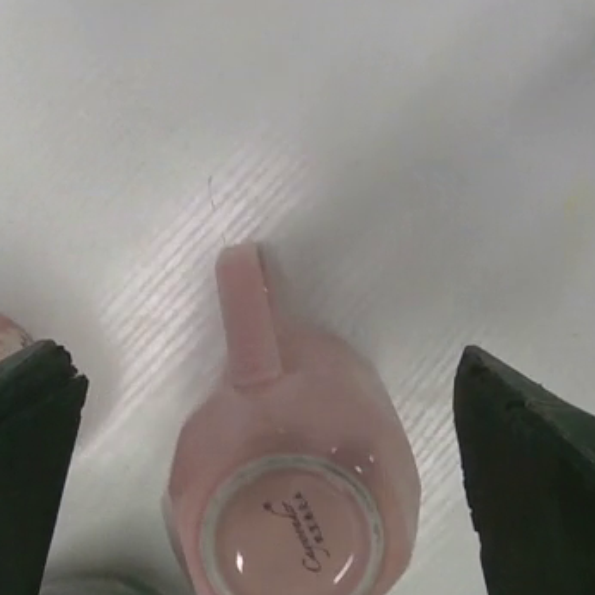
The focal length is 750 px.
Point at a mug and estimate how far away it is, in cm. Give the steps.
Pixel: (263, 368)
Edges: (184, 424), (419, 477)
Size in pixels = √((419 - 184)² + (477 - 424)²) = 241 px
Physical size ≈ 7.0 cm
Distance = focal length · physical size / size in pixels = 750 · 7.0 / 241 = 21.8 cm
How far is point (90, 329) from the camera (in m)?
0.302
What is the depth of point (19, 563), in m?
0.117
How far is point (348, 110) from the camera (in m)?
0.296
